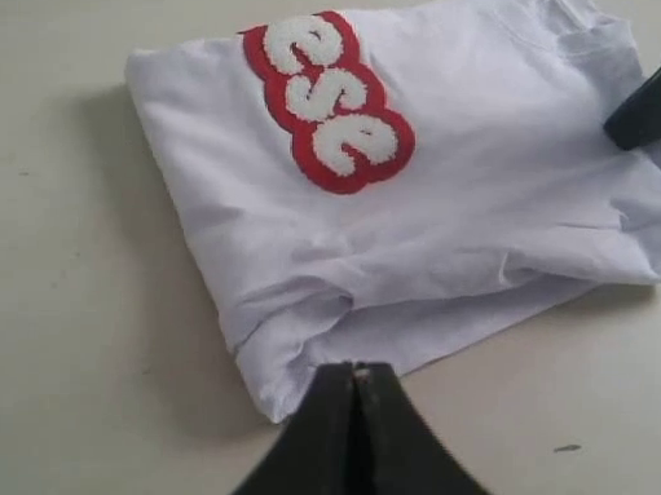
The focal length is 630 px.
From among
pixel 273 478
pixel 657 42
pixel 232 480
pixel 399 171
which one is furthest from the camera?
pixel 657 42

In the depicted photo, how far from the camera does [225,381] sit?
0.316m

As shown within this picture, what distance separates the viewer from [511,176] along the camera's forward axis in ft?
1.146

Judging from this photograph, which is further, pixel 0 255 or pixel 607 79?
pixel 607 79

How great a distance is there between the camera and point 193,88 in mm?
359

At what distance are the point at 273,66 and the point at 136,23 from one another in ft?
0.424

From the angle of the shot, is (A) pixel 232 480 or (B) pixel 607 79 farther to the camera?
(B) pixel 607 79

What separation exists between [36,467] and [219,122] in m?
0.192

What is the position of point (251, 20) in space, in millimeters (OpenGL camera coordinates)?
(-55, 160, -448)

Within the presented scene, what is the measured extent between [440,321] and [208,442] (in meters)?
0.129

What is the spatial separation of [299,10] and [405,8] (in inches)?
3.09

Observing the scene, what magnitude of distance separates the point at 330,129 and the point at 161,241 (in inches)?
4.40

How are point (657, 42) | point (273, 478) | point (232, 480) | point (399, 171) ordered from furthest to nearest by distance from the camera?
point (657, 42) > point (399, 171) > point (232, 480) > point (273, 478)

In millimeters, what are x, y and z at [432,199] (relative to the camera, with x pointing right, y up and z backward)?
(54, 25, -336)

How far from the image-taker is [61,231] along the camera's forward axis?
351 mm

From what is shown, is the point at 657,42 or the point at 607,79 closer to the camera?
the point at 607,79

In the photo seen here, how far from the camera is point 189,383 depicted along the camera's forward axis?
0.315m

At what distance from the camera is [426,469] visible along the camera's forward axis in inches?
3.14

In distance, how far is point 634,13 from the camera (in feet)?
1.595

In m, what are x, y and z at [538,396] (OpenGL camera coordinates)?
(0.107, -0.076, -0.325)

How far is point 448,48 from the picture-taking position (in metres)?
0.403

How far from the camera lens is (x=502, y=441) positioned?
31.2cm

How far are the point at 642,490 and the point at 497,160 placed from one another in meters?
0.181
